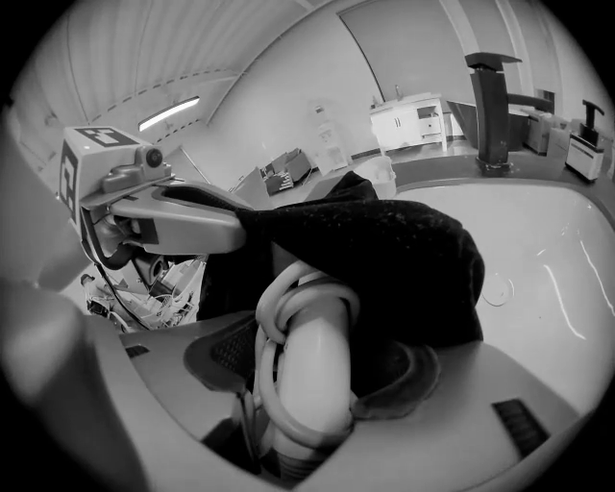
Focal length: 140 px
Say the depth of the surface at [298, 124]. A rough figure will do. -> 2.4 m from the camera.
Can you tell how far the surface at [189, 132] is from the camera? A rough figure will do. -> The surface at [189, 132] sits about 2.7 m away.
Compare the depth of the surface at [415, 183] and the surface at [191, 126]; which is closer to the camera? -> That's the surface at [415, 183].
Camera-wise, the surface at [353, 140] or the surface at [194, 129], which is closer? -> The surface at [353, 140], by the look of it.
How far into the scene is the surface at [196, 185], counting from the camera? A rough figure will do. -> It's 0.1 m away.
